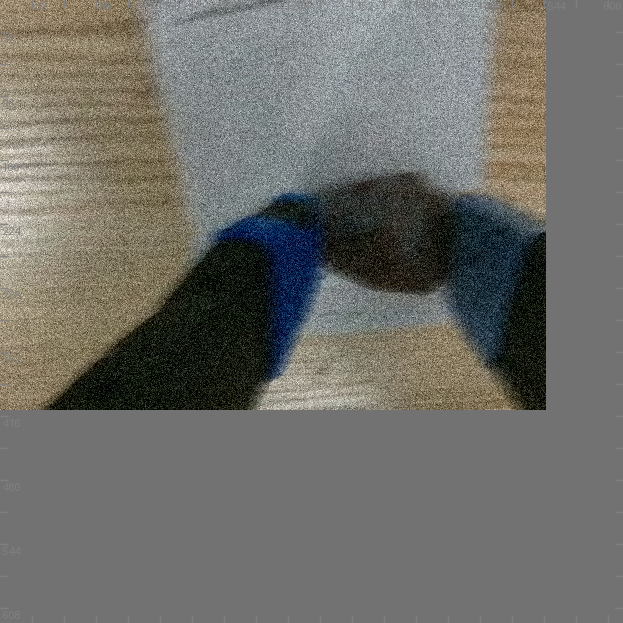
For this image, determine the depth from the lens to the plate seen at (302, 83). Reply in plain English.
Somewhere near 10.6 cm.
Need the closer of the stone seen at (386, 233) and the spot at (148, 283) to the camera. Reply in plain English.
Pretty sure it's the stone seen at (386, 233).
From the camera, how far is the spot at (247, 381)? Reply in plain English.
Maybe 10.9 cm.
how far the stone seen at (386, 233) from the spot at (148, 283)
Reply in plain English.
Somewhere around 6.2 cm.
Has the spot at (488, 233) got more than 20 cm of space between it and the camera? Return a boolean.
False
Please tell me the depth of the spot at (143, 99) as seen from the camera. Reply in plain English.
Around 12.3 cm.
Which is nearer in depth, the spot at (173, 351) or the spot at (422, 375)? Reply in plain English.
The spot at (173, 351) is nearer the lens.
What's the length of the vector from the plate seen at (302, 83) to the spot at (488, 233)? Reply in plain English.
About 4.9 cm.
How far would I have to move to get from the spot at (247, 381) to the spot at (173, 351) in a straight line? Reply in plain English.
About 3.0 cm apart.
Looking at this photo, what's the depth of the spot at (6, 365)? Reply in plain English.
It's about 16.5 cm away.
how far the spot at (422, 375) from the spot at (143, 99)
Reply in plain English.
My estimate is 10.5 cm.
